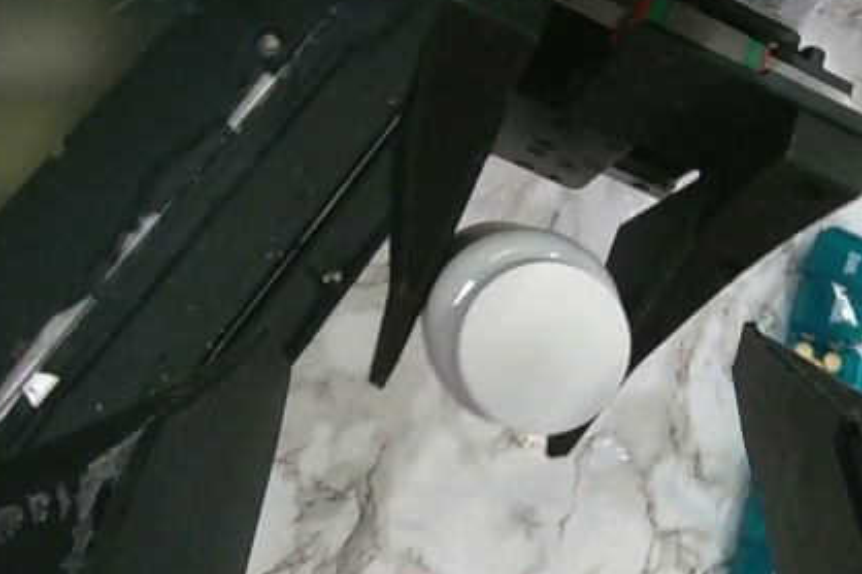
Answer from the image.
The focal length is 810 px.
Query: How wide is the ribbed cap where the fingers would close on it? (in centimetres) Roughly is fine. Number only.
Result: 5
